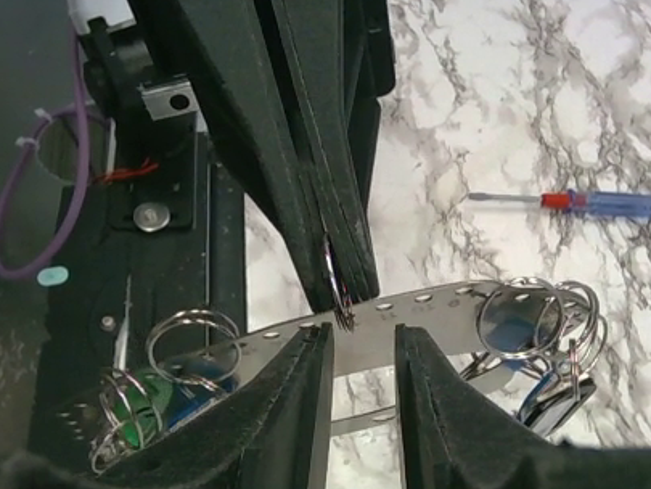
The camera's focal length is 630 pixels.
**Question:** What is the depth separation between the surface at (454, 393) and the surface at (124, 31), the farther of the two? Reply in plain English.
**Answer:** The surface at (124, 31) is 14.6 inches farther back.

**Question:** Depth to the surface at (473, 79), please. Reply in plain English.
**Answer:** I'd estimate 26.7 inches.

**Question:** I'm trying to figure out if the surface at (280, 372) or the surface at (497, 221) is closer to the camera. Which? Reply in plain English.
**Answer:** That would be the surface at (280, 372).

**Question:** how far away is the surface at (325, 353) from the camera in this shot
Reply in plain English.
**Answer:** Somewhere near 5.7 inches.

